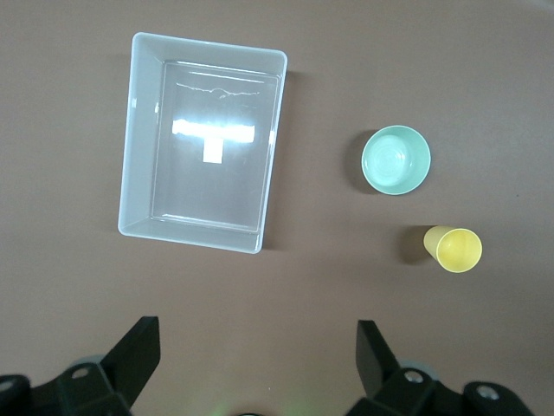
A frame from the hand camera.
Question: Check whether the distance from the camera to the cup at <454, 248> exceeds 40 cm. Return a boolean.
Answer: true

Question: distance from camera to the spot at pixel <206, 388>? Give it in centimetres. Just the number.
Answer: 68.9

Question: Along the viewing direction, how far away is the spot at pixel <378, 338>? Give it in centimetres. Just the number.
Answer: 13.1

